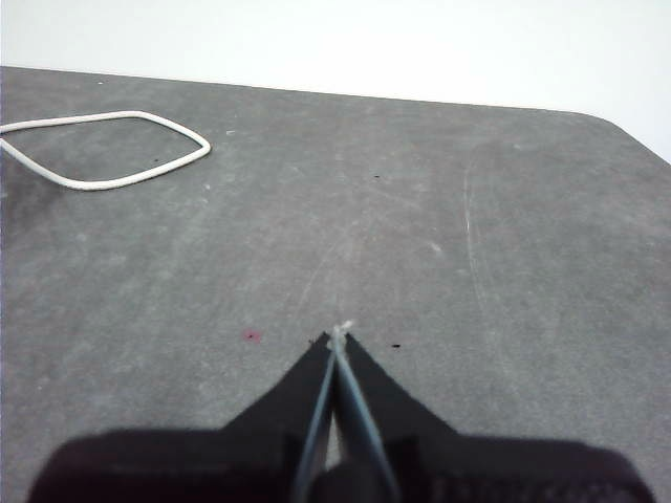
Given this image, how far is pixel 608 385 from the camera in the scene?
0.926ft

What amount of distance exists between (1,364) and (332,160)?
349 mm

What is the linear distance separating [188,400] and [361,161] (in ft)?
1.11

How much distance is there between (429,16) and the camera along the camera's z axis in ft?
2.16

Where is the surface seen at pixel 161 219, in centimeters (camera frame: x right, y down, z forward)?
(-14.8, -2.5, 38.6)

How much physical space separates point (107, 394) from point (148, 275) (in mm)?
100

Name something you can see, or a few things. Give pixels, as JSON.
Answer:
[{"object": "white cord", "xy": [100, 184]}]

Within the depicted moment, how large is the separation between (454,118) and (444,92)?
76 millimetres

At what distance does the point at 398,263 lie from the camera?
14.41 inches

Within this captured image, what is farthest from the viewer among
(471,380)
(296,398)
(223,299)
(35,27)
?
(35,27)

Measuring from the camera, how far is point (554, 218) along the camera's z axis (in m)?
0.45

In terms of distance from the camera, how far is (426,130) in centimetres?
62.0

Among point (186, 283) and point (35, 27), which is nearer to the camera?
point (186, 283)

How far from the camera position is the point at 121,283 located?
316mm

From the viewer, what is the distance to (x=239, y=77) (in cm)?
69.8

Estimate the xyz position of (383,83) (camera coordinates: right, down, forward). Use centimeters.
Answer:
(5.9, -25.1, 71.0)

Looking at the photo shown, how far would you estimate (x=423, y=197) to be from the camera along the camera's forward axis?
0.46 metres

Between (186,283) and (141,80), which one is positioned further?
(141,80)
